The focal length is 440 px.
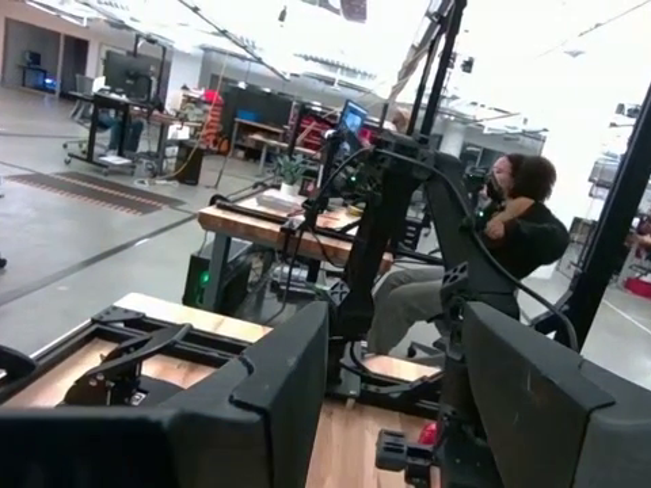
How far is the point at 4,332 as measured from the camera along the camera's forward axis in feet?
7.344

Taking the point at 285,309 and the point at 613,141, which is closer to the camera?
the point at 285,309

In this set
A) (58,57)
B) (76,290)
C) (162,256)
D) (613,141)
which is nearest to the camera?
(76,290)

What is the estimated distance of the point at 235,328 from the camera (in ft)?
2.753

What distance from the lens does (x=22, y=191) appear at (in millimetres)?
4386

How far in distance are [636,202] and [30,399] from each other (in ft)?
2.732

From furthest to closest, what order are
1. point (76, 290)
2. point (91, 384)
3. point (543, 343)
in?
1. point (76, 290)
2. point (91, 384)
3. point (543, 343)

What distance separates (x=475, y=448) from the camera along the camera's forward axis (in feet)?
1.537

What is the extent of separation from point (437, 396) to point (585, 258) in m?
0.315

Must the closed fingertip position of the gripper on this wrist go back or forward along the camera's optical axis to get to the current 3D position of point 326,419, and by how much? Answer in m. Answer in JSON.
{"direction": "forward", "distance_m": 0.532}

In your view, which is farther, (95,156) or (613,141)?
(95,156)

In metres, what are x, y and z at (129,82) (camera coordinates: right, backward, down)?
(-2.272, -5.332, -1.894)

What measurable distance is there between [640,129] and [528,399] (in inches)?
25.98

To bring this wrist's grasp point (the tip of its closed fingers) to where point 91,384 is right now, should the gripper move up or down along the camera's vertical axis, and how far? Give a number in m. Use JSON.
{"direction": "down", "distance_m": 0.144}

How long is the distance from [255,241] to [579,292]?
1298 mm

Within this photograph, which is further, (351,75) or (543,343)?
(351,75)

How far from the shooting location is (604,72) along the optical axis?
14.140ft

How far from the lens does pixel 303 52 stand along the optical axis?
5.056 m

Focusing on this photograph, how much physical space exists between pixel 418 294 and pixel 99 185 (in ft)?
15.415

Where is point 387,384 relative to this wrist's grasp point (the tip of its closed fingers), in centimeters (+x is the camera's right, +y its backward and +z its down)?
(8.4, -61.6, 21.4)

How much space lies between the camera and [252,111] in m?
5.373

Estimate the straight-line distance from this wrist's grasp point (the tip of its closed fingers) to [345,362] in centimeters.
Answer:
62.8

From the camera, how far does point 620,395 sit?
5.9 centimetres

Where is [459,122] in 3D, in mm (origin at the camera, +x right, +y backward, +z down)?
(1558, -4989, -1411)

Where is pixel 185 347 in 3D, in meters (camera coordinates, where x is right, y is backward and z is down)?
(-0.224, -0.729, 0.168)

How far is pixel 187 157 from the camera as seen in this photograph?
5.613 metres

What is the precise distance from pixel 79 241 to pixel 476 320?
12.900 ft
